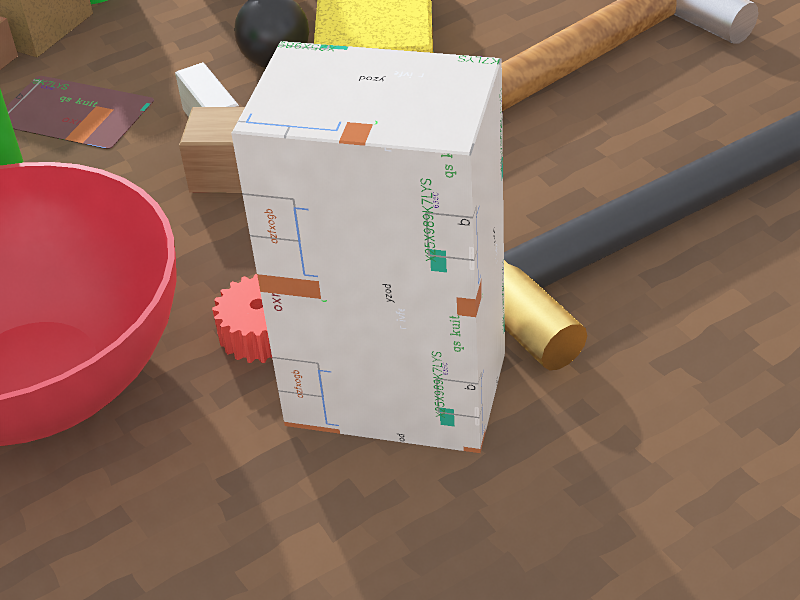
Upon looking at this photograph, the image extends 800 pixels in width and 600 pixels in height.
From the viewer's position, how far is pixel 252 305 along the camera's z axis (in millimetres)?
659

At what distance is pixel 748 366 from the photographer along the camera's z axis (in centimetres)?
63.1

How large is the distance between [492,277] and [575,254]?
0.10 m

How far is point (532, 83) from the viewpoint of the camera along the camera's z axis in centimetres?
78.4

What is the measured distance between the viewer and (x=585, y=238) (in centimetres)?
67.0

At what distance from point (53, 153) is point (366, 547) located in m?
0.35

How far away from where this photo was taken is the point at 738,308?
0.66 metres

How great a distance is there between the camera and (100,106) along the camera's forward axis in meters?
0.82

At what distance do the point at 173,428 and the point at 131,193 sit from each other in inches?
4.63

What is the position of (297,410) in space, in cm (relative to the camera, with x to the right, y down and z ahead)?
(-4.7, 5.0, 61.1)

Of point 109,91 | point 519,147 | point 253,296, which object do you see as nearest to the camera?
point 253,296

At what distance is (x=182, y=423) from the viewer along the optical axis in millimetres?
627

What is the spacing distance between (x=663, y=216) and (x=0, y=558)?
362 millimetres

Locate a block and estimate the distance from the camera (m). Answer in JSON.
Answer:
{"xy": [211, 150], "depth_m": 0.729}

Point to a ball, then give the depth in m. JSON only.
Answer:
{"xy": [268, 28], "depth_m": 0.806}

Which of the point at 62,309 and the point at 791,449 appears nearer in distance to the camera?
the point at 791,449

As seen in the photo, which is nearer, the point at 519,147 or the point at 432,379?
the point at 432,379

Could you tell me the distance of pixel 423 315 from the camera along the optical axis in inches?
21.63

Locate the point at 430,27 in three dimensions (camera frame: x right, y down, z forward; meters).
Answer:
(0.018, -0.163, 0.799)
